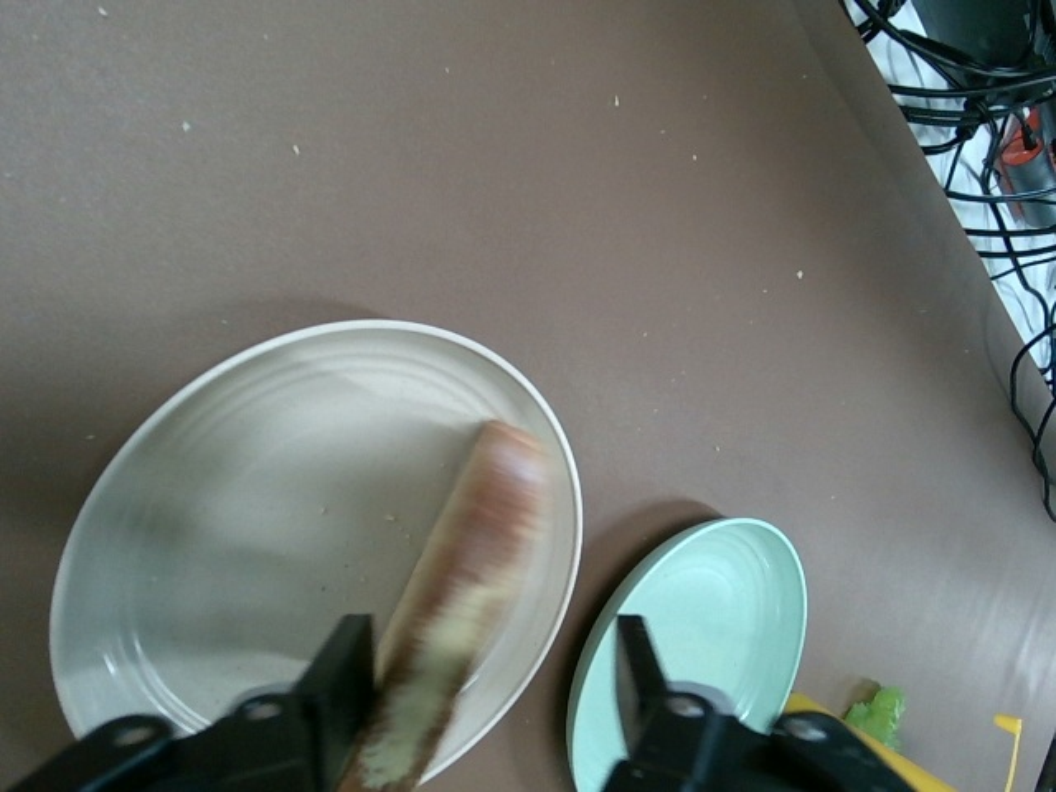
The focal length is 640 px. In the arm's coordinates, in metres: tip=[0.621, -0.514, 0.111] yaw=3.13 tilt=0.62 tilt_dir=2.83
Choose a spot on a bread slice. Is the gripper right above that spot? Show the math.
Bread slice: at (471, 563)
Going straight down, the gripper lands at: (481, 633)
Error right in the picture ≈ 0.004 m
Error up in the picture ≈ 0.015 m
Picture right, in the arm's axes = (cos(yaw), sin(yaw)) = (cos(3.13), sin(3.13)) = (-1.000, 0.012)
Picture up, in the arm's axes = (-sin(yaw), cos(yaw)) = (-0.012, -1.000)
Move = error right · picture right + error up · picture up = 0.004 · (-1.000, 0.012) + 0.015 · (-0.012, -1.000) = (-0.004, -0.015) m
New position = tip + move = (0.621, -0.514) + (-0.004, -0.015) = (0.617, -0.529) m
Length of the move = √((-0.004)² + (-0.015)²) = 0.016 m
Lined up (within 0.02 m)? 0.016 < 0.02, so yes
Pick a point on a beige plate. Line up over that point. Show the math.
Beige plate: at (248, 495)
Going straight down, the gripper lands at: (481, 633)
Error right in the picture ≈ -0.036 m
Error up in the picture ≈ 0.013 m
Picture right, in the arm's axes = (cos(yaw), sin(yaw)) = (cos(3.13), sin(3.13)) = (-1.000, 0.012)
Picture up, in the arm's axes = (-sin(yaw), cos(yaw)) = (-0.012, -1.000)
Move = error right · picture right + error up · picture up = -0.036 · (-1.000, 0.012) + 0.013 · (-0.012, -1.000) = (0.036, -0.013) m
New position = tip + move = (0.621, -0.514) + (0.036, -0.013) = (0.657, -0.527) m
Length of the move = √(0.036² + (-0.013)²) = 0.038 m
Lined up before moving (within 0.02 m)? 0.038 ≥ 0.02, so no
